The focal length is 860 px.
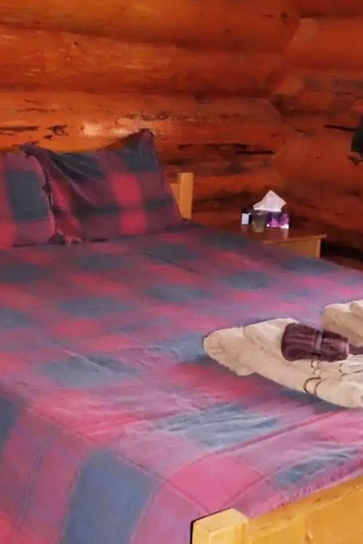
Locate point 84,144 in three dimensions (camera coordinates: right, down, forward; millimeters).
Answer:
(-412, -544, 3662)

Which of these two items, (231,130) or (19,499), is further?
(231,130)

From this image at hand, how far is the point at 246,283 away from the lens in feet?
9.35

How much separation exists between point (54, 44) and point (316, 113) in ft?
4.57

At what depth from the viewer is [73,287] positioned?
270cm

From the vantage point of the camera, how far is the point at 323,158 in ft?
13.6

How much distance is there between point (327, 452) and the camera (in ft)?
5.23

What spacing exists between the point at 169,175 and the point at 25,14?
3.38 ft

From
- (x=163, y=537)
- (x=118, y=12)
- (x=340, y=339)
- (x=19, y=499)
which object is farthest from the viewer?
(x=118, y=12)

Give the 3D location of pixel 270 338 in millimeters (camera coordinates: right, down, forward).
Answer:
(207, 149, 2026)

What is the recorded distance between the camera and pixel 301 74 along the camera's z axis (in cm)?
423

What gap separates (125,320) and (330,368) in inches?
28.0

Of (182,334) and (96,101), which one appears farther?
(96,101)

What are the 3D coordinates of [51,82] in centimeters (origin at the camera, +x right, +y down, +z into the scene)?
(-54, -78, 351)

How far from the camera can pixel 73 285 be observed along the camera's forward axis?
8.94ft

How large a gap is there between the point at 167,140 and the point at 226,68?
0.47 meters

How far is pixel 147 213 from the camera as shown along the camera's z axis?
350cm

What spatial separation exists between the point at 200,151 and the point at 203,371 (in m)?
2.23

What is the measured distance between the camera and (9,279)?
8.95ft

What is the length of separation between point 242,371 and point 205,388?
120 mm

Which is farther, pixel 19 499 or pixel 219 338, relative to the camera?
pixel 219 338

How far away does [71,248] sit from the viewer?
10.4 feet

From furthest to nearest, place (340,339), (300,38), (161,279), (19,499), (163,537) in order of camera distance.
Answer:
(300,38) > (161,279) > (340,339) > (19,499) > (163,537)
